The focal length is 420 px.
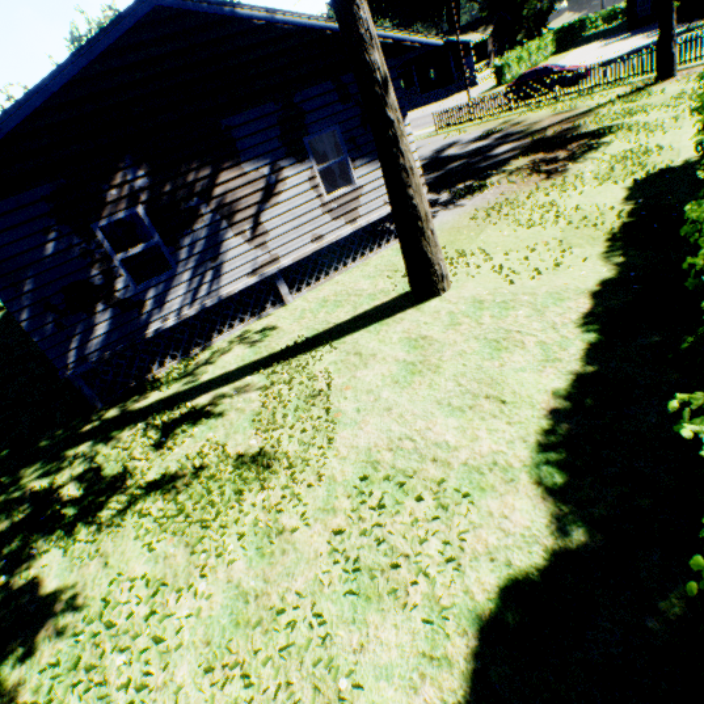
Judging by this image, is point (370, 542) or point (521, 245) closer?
point (370, 542)

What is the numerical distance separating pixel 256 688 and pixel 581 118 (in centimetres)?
2157

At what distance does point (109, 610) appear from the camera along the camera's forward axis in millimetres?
5197

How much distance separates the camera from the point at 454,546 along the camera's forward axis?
14.2ft

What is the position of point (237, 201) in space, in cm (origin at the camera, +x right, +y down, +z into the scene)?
(-264, -353, 965)

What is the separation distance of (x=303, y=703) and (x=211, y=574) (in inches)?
73.3

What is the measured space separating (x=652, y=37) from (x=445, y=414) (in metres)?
44.1

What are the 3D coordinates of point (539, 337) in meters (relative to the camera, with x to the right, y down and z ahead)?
(2.94, -0.24, 6.46)

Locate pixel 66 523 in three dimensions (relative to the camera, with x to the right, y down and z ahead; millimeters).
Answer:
(-4356, 2600, 6744)

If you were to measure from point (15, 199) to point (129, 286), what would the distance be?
241cm

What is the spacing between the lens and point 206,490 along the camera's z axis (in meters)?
6.16

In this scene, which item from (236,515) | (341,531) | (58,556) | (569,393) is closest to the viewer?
(341,531)

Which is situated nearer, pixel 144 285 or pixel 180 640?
pixel 180 640

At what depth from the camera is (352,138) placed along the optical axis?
1041cm

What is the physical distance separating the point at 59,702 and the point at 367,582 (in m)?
3.25

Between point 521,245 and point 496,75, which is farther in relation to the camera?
point 496,75

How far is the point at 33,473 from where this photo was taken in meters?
8.41

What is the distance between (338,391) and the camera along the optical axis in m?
7.14

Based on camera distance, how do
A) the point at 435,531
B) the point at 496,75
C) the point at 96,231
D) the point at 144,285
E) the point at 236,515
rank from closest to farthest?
the point at 435,531 < the point at 236,515 < the point at 96,231 < the point at 144,285 < the point at 496,75

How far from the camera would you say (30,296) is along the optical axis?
8.47 metres

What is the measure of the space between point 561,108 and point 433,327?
19462 millimetres

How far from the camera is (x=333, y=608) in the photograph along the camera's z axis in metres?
4.26

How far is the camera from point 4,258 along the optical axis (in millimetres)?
8077
